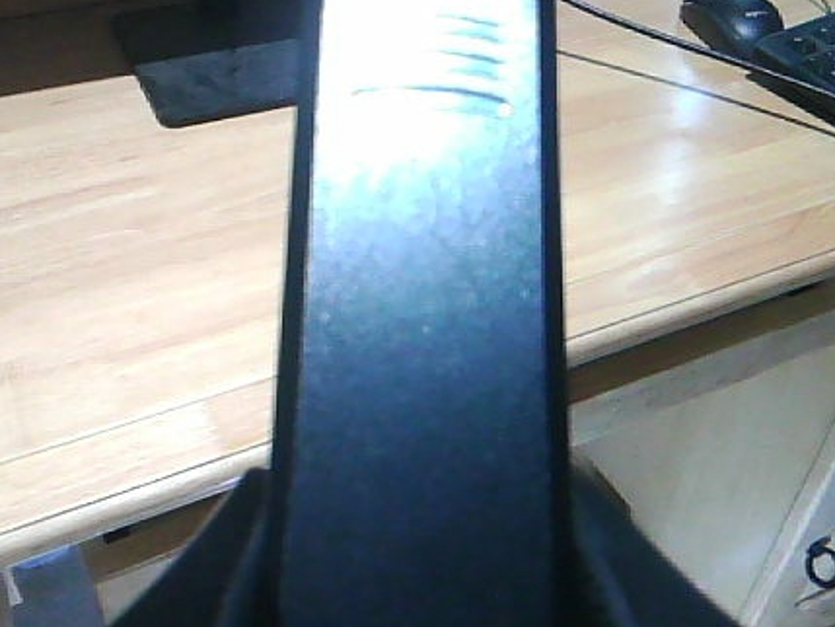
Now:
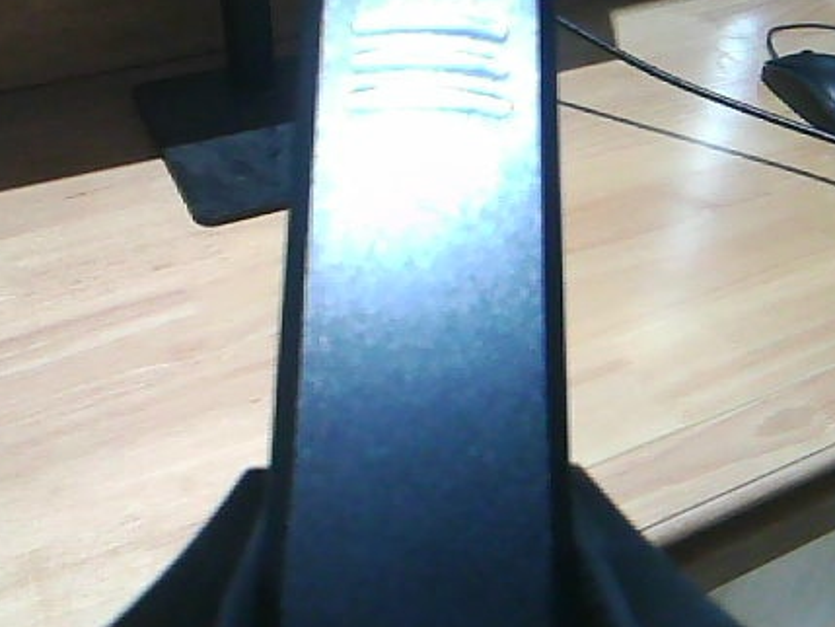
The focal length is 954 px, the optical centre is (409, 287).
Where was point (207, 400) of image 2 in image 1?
[161, 257]
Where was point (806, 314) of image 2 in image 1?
[686, 201]
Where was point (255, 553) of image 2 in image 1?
on the gripper
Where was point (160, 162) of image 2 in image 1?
[132, 77]
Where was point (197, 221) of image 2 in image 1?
[162, 123]
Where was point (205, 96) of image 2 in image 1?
[174, 24]
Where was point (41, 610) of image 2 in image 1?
[14, 402]
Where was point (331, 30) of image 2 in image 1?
moved
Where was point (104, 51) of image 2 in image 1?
out of view
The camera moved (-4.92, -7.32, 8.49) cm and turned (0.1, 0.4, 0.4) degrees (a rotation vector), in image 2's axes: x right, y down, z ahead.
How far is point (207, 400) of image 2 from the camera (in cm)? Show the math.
Same point in image 1: (161, 257)
Lens distortion: small
Corrected for the turn = (161, 257) rotated by (-0.1, -0.4, -0.4) degrees = (154, 260)
Parallax in y = 260 - 400 = -140 px
Pixels from centre = 260 - 287 = -27 px
Depth = (focal length * move down - pixels from centre * move ahead) / parallax = (954 * (-7.32) - (-27) * 8.49) / (-140) = (-6983.28 - (-229.23)) / (-140) = -6754.05 / (-140) = 48.2 cm
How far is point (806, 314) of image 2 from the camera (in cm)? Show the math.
Same point in image 1: (686, 201)
Lens distortion: small
Corrected for the turn = (686, 201) rotated by (-0.1, -0.4, -0.4) degrees = (678, 201)
Parallax in x = 678 - 806 = -128 px
Pixels from centre = 678 - 409 = 269 px
Depth = (focal length * move right - pixels from centre * move ahead) / parallax = (954 * (-4.92) - 269 * 8.49) / (-128) = (-4693.68 - 2283.81) / (-128) = -6977.49 / (-128) = 54.5 cm
